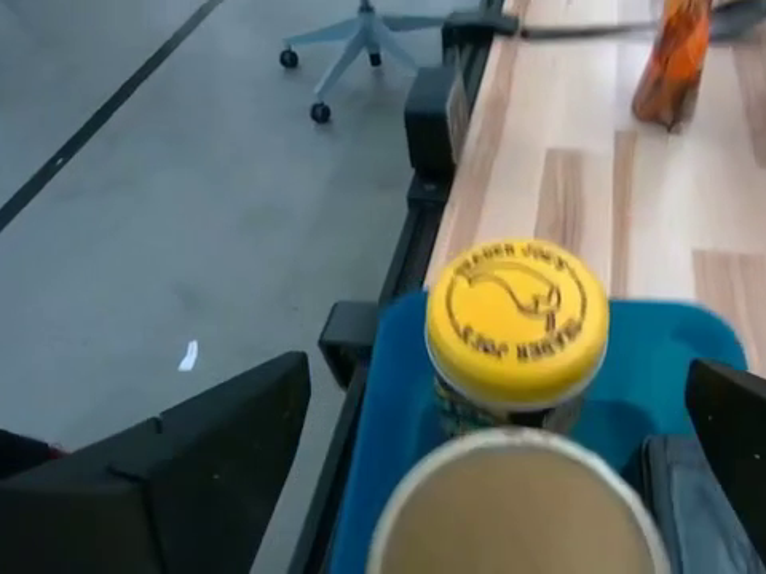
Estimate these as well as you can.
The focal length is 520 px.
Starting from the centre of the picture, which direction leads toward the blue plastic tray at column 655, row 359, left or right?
Right
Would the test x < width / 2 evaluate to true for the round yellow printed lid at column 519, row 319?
No
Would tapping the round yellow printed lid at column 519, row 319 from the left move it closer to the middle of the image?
No
